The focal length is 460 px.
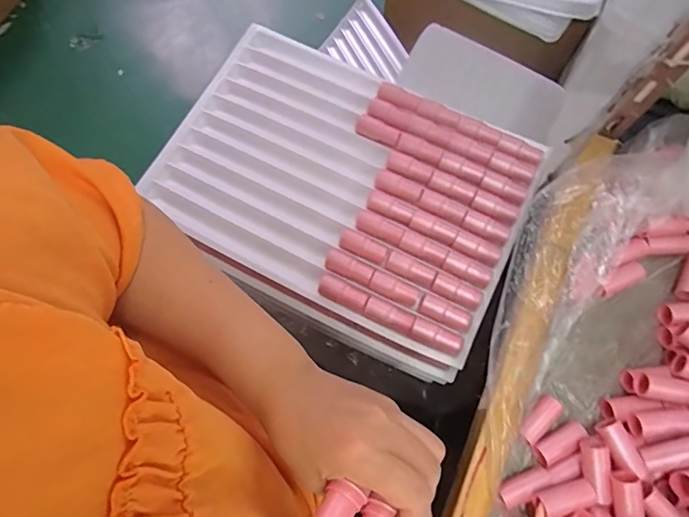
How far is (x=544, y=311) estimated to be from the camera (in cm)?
42.3

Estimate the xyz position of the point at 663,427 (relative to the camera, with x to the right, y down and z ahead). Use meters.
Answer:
(0.269, 0.142, 0.389)

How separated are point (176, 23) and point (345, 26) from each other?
575 mm

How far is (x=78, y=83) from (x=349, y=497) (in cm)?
150.8

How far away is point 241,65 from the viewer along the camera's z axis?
638 mm

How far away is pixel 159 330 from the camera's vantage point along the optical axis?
1.057 feet

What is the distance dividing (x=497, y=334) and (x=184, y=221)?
39.2 cm

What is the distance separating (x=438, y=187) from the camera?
0.567m

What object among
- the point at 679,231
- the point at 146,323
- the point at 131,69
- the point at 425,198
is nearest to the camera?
the point at 146,323

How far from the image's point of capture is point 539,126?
0.993m

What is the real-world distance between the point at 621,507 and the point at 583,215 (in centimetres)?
24.5

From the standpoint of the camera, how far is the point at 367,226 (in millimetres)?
557

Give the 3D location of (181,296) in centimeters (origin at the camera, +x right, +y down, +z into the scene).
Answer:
(-11.5, 2.7, 32.4)

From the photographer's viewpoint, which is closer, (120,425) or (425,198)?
(120,425)

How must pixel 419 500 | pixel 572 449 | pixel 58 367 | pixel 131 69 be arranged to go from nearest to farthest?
1. pixel 58 367
2. pixel 419 500
3. pixel 572 449
4. pixel 131 69

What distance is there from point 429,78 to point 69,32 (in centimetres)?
114.9

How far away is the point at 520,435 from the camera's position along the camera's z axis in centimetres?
39.3

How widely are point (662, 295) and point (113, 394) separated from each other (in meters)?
0.498

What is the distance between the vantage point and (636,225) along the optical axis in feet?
1.424

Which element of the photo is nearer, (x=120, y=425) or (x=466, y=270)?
(x=120, y=425)

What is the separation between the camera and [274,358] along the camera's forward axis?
31.6 centimetres

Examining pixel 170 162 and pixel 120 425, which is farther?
pixel 170 162

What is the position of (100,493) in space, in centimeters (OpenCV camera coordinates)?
(-8.5, 8.2, 16.1)
